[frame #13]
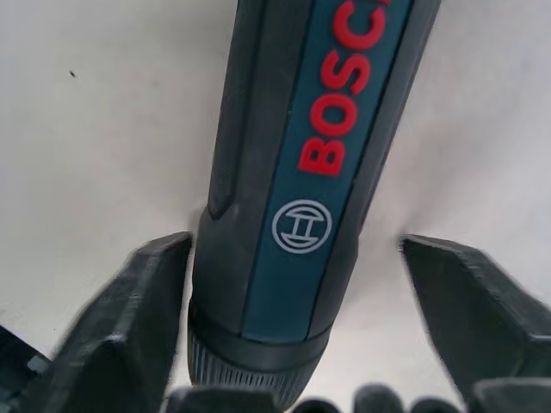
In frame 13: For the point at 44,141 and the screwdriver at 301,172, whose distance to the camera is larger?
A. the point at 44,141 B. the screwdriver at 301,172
A.
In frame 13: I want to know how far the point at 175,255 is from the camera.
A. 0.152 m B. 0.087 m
B.
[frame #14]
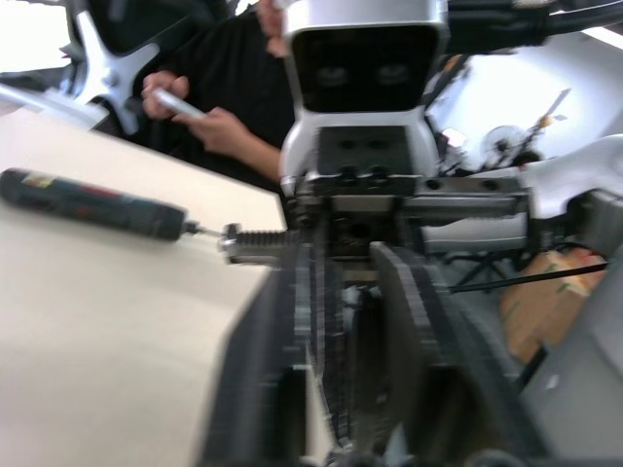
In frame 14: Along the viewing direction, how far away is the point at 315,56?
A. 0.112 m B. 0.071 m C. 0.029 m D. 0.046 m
A.
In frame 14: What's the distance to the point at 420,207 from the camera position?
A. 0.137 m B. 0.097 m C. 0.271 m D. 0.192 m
A.
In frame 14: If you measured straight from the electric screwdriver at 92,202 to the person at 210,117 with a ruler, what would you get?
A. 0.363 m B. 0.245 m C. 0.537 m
C.
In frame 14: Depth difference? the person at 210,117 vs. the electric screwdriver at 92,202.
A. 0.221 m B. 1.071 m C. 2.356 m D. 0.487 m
D.
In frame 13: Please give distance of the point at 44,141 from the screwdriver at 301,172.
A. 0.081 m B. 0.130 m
A.
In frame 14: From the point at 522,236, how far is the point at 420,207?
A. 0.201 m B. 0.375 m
A.
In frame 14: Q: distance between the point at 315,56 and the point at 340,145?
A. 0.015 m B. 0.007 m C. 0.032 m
C.
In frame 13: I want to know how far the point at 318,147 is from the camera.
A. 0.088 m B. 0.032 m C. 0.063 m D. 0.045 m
C.
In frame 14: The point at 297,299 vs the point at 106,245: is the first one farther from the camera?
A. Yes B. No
B.
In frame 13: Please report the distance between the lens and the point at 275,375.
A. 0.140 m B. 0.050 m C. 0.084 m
C.
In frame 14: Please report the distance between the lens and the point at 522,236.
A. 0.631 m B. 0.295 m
B.
